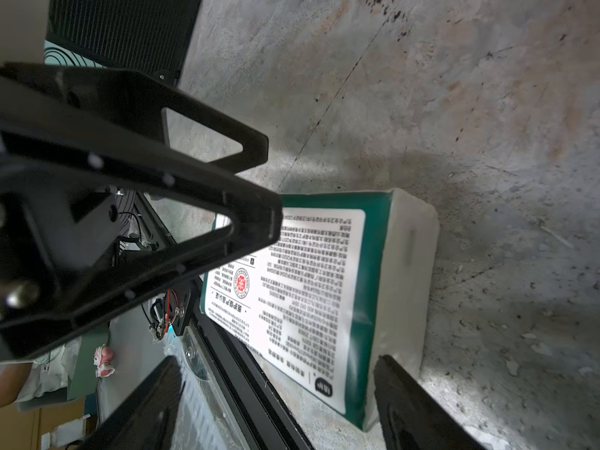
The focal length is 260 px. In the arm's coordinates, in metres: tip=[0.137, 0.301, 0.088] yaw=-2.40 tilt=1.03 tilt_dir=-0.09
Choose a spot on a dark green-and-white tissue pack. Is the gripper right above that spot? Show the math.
Dark green-and-white tissue pack: at (334, 290)
Spot straight below the gripper: (325, 355)
Offset right in the image: about 0.007 m
Offset up in the image: about 0.026 m
Image right, in the arm's axes = (cos(yaw), sin(yaw)) = (cos(-2.40), sin(-2.40)) = (-0.737, -0.675)
Image up, in the arm's axes = (-sin(yaw), cos(yaw)) = (0.675, -0.737)
Move = offset right * image right + offset up * image up = 0.007 * (-0.737, -0.675) + 0.026 * (0.675, -0.737) = (0.012, -0.024) m
Goal = tip + move = (0.137, 0.301) + (0.012, -0.024) = (0.149, 0.277) m
Length of the move = sqrt(0.012^2 + (-0.024)^2) = 0.027 m
Lined up (within 0.02 m)? 0.027 >= 0.02, so no
